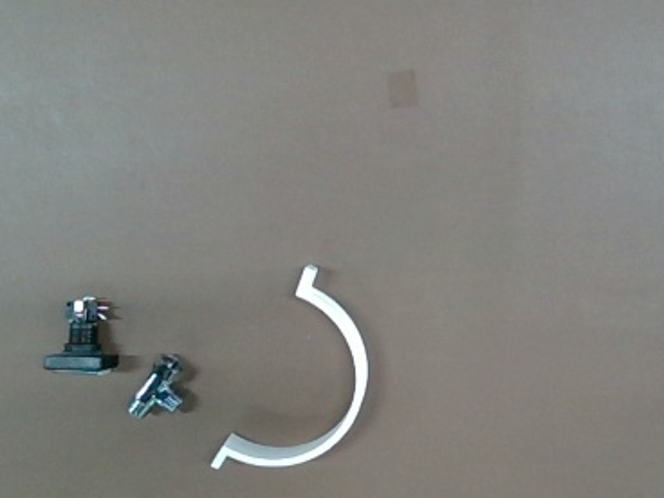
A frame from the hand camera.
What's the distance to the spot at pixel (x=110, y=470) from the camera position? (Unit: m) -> 0.644 m.
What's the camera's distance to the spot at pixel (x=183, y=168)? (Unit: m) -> 0.607 m.
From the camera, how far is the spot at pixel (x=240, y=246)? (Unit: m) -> 0.606 m.
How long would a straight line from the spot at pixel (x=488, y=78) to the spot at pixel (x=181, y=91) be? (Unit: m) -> 0.254 m.
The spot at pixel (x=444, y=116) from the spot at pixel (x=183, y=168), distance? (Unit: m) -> 0.223 m.
